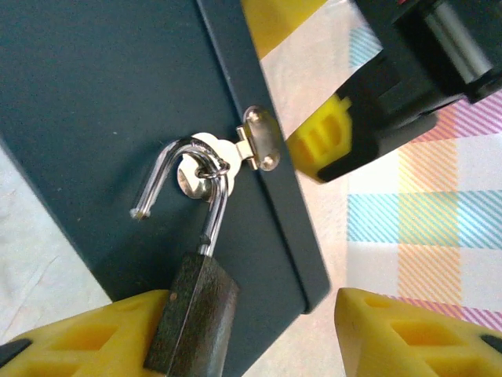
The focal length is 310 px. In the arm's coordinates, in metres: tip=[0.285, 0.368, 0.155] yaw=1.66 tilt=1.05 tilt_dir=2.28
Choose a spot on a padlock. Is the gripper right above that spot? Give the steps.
Padlock: at (189, 345)
Spot straight below the gripper: (50, 263)
Offset right in the image ≈ -0.027 m, after correcting for the viewing angle (in raw pixels, the point is right of the landing spot)
Offset up in the image ≈ -0.002 m
Image right, in the arm's axes = (cos(yaw), sin(yaw)) = (cos(1.66), sin(1.66)) = (-0.089, 0.996)
Image up, in the arm's axes = (-sin(yaw), cos(yaw)) = (-0.996, -0.089)
Move = offset right × image right + offset up × image up = -0.027 × (-0.089, 0.996) + (-0.002) × (-0.996, -0.089) = (0.004, -0.027) m
Target = tip + move = (0.285, 0.368) + (0.004, -0.027) = (0.289, 0.341) m
Distance to move = √(0.004² + (-0.027)²) = 0.027 m
Lined up (within 0.02 m)? 0.027 ≥ 0.02, so no
